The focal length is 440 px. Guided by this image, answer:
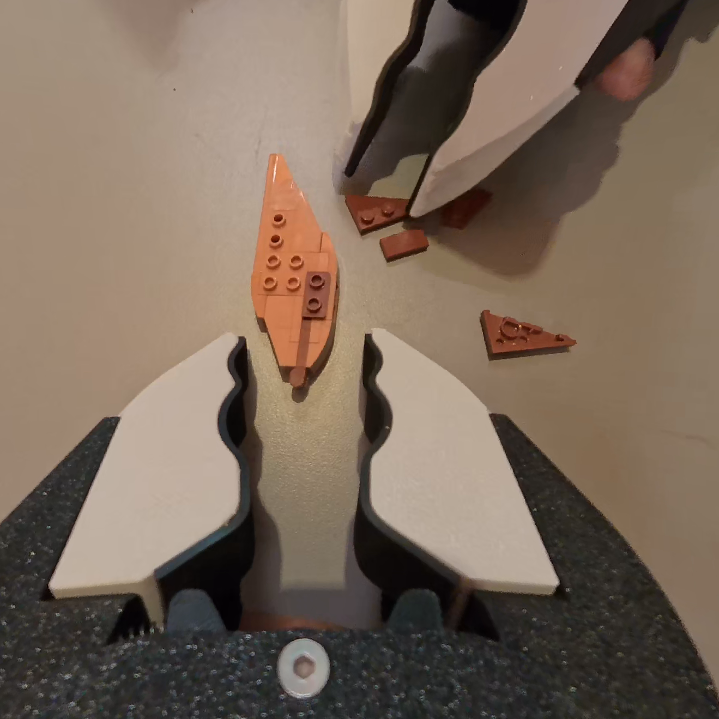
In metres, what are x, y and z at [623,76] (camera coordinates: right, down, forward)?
(0.080, -0.088, 0.150)

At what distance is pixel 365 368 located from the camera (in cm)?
12.6

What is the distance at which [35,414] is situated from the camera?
0.13 metres

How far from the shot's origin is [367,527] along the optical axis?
0.238 feet

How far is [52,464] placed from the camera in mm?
129

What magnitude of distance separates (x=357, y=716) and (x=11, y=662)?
1.67 inches

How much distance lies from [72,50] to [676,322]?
0.26 metres

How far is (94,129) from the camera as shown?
0.16m

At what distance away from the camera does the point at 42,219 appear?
0.497ft

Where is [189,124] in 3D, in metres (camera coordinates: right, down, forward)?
(-0.068, -0.093, 0.169)

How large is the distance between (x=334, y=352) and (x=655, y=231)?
12.7 cm

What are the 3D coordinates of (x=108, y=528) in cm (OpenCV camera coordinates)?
(-4.0, 2.7, 6.5)

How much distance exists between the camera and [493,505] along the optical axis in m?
0.08

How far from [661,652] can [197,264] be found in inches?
6.01

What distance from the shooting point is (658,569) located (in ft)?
0.47

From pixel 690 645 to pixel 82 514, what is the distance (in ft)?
0.29

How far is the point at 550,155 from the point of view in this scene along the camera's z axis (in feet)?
0.59

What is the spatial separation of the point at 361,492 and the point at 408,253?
0.11m
